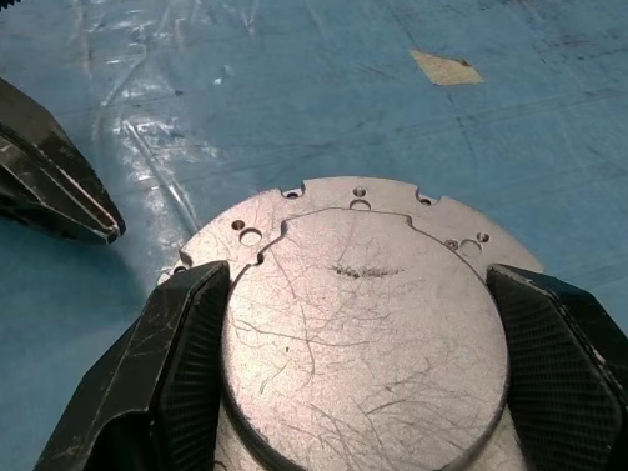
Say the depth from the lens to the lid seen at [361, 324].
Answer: Approx. 8.9cm
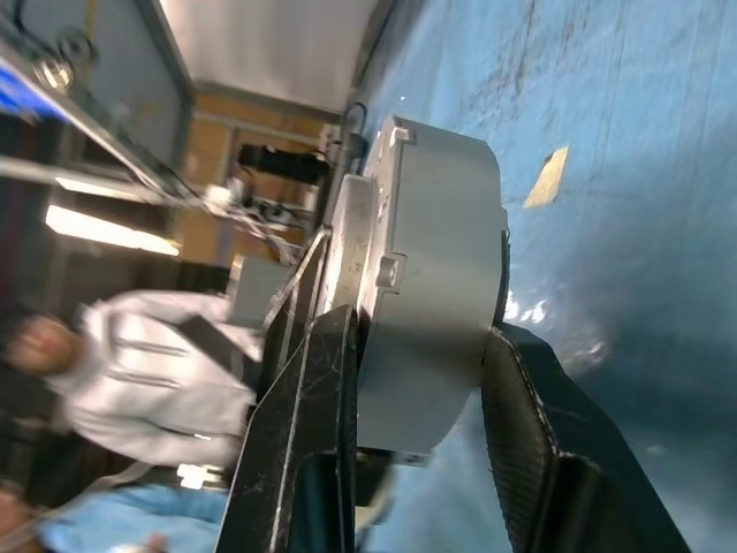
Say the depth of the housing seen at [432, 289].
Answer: Approx. 8.6cm
